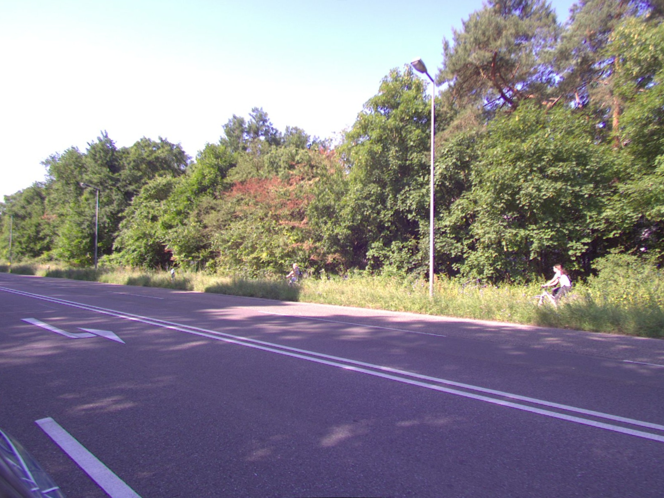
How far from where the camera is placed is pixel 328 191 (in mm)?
25932

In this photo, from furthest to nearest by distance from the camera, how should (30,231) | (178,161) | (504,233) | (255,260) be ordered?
(30,231)
(178,161)
(255,260)
(504,233)

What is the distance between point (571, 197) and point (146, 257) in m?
32.0

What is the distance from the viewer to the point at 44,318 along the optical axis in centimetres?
1063

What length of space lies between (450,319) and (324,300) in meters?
5.29

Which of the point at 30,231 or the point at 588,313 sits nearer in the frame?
the point at 588,313

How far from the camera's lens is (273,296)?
55.5 feet

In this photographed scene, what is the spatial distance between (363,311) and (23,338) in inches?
329

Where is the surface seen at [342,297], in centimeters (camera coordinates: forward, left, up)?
(1446, -38, -164)

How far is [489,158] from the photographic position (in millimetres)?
17269

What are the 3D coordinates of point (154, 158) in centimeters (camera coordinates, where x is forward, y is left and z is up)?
(4812, 2036, 1009)

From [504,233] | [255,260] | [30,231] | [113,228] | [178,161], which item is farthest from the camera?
[30,231]

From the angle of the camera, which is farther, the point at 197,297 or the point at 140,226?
the point at 140,226

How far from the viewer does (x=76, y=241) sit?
47104 millimetres

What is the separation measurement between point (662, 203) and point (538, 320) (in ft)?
24.8

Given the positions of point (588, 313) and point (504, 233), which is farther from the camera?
point (504, 233)

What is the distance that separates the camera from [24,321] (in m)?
10.0

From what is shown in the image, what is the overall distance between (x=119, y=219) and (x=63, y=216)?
9562 millimetres

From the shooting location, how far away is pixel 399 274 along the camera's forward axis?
2053 cm

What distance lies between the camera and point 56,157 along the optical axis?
190 feet

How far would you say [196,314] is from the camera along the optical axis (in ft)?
37.4

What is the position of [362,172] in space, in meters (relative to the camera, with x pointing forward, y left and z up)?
(21.87, -1.64, 3.95)

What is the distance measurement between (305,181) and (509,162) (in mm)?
11663
